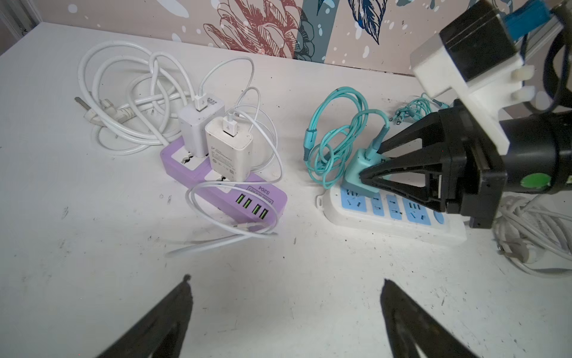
In the photo, the small boxy teal plug at (353, 173) is found to the right of the gripper.
In the photo, the purple power strip at (248, 198) is found to the left of the gripper.
For the fingertips to be even with the small boxy teal plug at (353, 173), the arm must advance 14.0 cm.
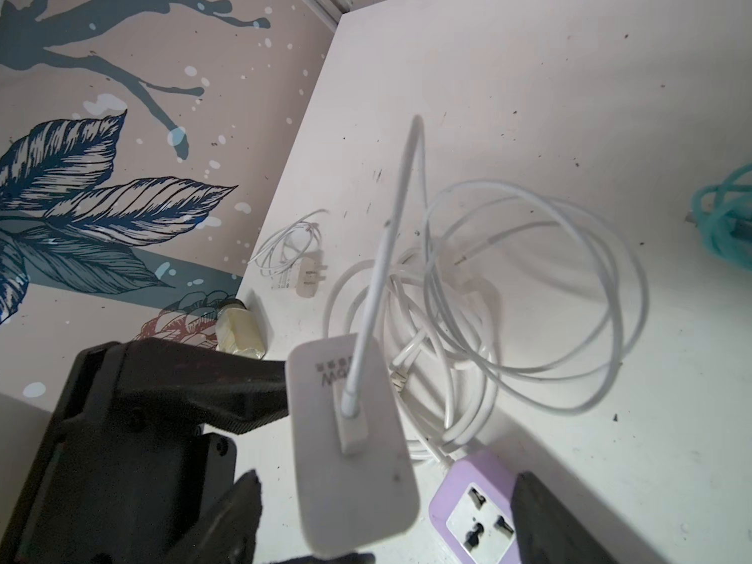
In the photo, the purple strip at (477, 521) is found to the right of the gripper.
For the fingertips to be even with the purple strip at (477, 521), the arm must advance 6.3 cm.
